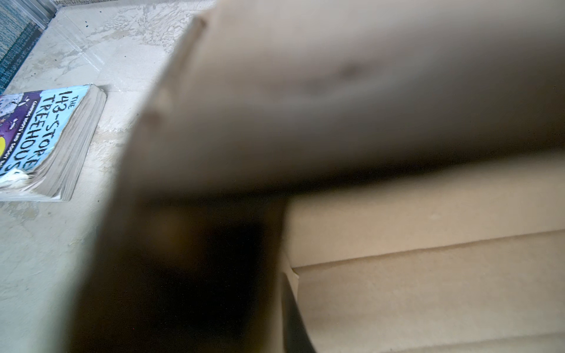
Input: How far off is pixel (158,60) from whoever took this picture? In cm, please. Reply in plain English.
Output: 26.4 cm or so.
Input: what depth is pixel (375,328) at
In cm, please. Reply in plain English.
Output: Approximately 13.3 cm.
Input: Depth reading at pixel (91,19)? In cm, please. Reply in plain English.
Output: I'd estimate 32.7 cm.
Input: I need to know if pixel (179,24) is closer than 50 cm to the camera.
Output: yes
